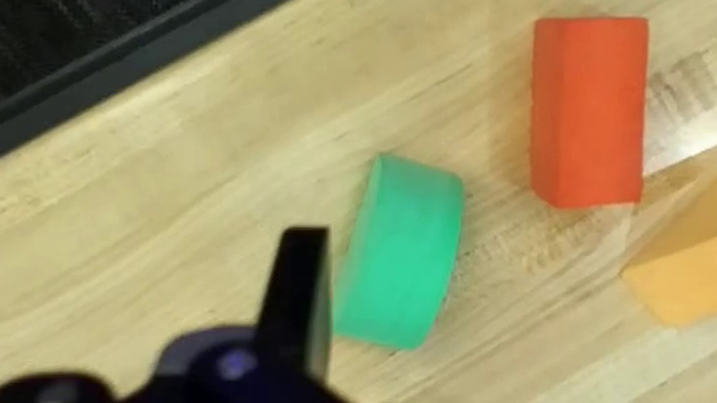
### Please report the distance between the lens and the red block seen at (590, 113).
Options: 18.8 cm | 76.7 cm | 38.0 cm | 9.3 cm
38.0 cm

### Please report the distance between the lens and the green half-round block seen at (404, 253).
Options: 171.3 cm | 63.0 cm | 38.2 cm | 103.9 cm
38.2 cm

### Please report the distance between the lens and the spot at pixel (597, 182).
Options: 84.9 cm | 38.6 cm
38.6 cm

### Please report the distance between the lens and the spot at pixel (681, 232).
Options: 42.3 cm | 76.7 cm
42.3 cm

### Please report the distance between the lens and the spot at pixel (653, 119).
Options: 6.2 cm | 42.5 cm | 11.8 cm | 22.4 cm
42.5 cm

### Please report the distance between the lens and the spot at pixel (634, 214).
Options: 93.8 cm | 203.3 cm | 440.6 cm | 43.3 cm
43.3 cm

